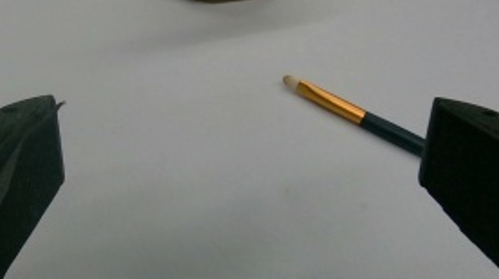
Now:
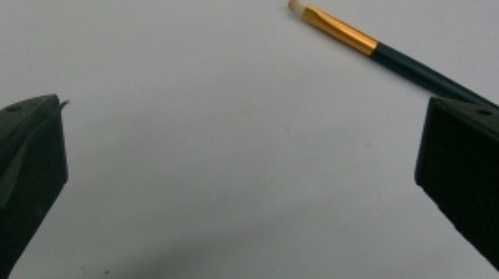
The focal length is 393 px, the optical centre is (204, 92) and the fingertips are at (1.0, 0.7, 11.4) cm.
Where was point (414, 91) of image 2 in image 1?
[404, 156]
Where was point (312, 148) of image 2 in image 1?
[310, 208]
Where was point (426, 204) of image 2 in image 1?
[425, 265]
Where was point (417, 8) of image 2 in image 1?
[400, 82]
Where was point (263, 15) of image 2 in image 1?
[260, 89]
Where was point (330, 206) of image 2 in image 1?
[330, 264]
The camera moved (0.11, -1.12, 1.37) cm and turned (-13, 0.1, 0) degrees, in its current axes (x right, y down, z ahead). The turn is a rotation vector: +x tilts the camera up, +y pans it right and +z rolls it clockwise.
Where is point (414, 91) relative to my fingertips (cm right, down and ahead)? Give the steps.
Match in image 1: (404, 156)
Lens distortion: small
With the camera's turn undone = (404, 156) rotated by (13, -0.1, 0) degrees = (401, 66)
Shift in y = 66 − 91 = -25 px
Pixels from centre = 66 − 92 = -26 px
Depth = (focal length × move down − pixels from centre × move ahead) ÷ shift = (393 × (-1.12) − (-26) × 1.37) ÷ (-25) = (-440.16 − (-35.62)) ÷ (-25) = -404.54 ÷ (-25) = 16.2 cm
Right of the camera = (x − centre x) × depth ÷ focal length = (414 − 204) × 16.2 ÷ 393 = 8.7 cm
Down from the camera = (y − centre y) × depth ÷ focal length = (91 − 92) × 16.2 ÷ 393 = 0.0 cm
From the fingertips = (right, down, depth) − fingertips = (8.7, 0.0, 16.2) − (1.0, 0.7, 11.4) = (7.7, -0.7, 4.8) cm
Would the fingertips close on that exact spot? no
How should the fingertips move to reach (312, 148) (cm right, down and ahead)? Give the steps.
Match in image 1: (310, 208)
Lens distortion: small
With the camera's turn undone = (310, 208) rotated by (13, -0.1, 0) degrees = (305, 116)
Shift in y = 116 − 148 = -32 px
Pixels from centre = 116 − 92 = 24 px
Depth = (focal length × move down − pixels from centre × move ahead) ÷ shift = (393 × (-1.12) − 24 × 1.37) ÷ (-32) = (-440.16 − 32.88) ÷ (-32) = -473.04 ÷ (-32) = 14.8 cm
Right of the camera = (x − centre x) × depth ÷ focal length = (312 − 204) × 14.8 ÷ 393 = 4.1 cm
Down from the camera = (y − centre y) × depth ÷ focal length = (148 − 92) × 14.8 ÷ 393 = 2.1 cm
From the fingertips = (right, down, depth) − fingertips = (4.1, 2.1, 14.8) − (1.0, 0.7, 11.4) = (3.1, 1.4, 3.4) cm
Would the fingertips close on that exact spot? no
